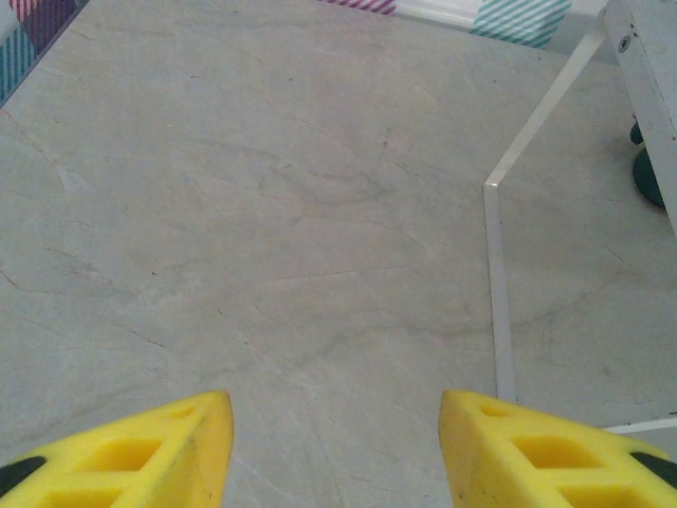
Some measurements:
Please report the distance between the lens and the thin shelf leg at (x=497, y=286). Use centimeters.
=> 30.7 centimeters.
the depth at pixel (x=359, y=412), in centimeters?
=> 25.5 centimeters.
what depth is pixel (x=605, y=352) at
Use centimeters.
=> 29.2 centimeters.
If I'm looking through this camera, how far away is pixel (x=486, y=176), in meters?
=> 0.357 meters.
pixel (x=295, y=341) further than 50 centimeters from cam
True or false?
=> False.
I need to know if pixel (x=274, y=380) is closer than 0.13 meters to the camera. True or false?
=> False.
